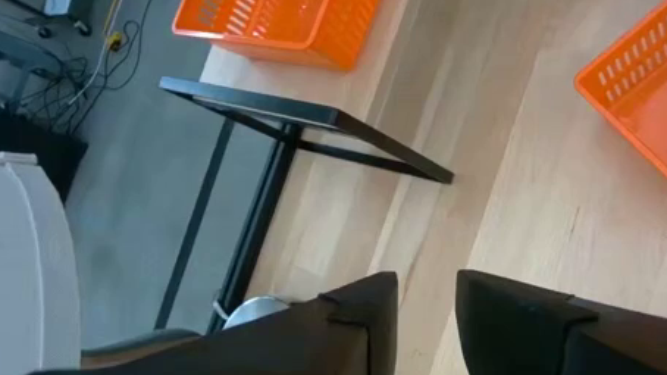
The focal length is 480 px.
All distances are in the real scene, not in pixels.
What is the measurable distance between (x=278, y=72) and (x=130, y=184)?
2147mm

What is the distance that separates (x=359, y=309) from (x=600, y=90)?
1.084 ft

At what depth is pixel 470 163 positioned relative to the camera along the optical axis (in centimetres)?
41.6

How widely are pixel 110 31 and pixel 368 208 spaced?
9.228 ft

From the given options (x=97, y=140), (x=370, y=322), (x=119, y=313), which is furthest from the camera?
(x=97, y=140)

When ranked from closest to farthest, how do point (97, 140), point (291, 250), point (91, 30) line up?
point (291, 250) < point (97, 140) < point (91, 30)

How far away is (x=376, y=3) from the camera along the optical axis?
0.32m

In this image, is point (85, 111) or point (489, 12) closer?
point (489, 12)

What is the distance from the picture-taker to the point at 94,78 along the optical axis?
9.159ft

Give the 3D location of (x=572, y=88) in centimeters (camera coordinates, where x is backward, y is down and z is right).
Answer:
(-37.9, -8.1, 19.7)

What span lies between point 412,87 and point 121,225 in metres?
2.10

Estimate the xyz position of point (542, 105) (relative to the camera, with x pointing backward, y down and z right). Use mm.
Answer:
(-390, -69, 177)

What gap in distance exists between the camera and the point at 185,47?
2316 millimetres

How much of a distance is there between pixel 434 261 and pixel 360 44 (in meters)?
0.20

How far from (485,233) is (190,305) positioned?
166.6 centimetres

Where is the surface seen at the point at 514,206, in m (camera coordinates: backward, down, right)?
(-0.382, 0.016, 0.151)

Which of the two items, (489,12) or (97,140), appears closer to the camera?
(489,12)

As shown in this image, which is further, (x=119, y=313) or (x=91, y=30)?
(x=91, y=30)

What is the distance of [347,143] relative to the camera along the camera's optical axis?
504 mm

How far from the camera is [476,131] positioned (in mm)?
420

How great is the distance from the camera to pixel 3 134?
2.44 meters

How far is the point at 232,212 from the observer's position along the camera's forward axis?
1845 mm

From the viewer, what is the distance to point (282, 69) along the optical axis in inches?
14.42
